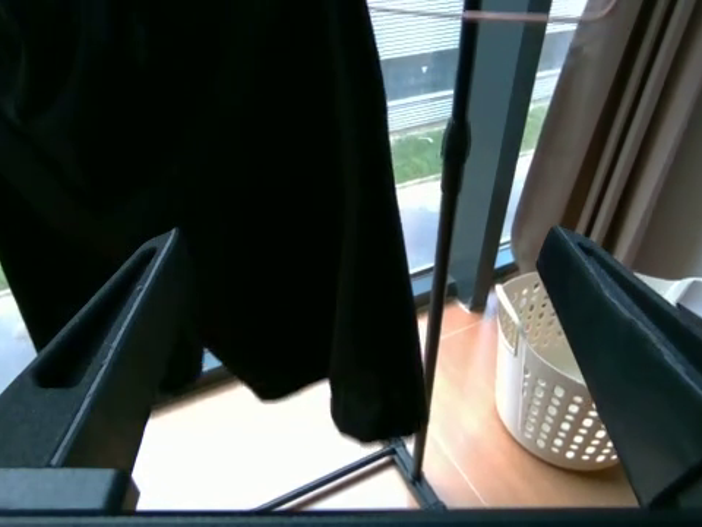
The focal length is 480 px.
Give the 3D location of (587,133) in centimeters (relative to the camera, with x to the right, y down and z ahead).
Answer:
(53.0, -29.2, 109.0)

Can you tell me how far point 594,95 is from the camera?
1.039 meters

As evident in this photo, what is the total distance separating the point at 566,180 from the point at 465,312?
1.359 feet

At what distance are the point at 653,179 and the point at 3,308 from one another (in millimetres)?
1430

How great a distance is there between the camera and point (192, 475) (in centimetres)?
82.4

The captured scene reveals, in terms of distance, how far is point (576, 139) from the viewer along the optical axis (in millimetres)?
1101

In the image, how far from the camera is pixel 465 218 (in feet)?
4.065

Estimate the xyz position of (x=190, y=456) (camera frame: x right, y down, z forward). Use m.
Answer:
(-0.290, 0.348, 0.849)

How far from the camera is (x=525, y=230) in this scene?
131.3 centimetres

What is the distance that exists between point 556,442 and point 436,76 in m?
0.798

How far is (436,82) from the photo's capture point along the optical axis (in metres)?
1.090

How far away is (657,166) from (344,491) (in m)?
0.977

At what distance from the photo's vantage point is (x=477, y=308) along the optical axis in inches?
51.96

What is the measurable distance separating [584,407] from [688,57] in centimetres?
73.4

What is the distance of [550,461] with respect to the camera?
2.959 feet

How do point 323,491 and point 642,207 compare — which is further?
point 642,207

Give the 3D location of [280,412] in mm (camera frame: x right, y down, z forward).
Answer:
(-139, 289, 925)

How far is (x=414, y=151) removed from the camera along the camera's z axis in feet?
3.826

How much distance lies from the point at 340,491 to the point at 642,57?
3.415 ft
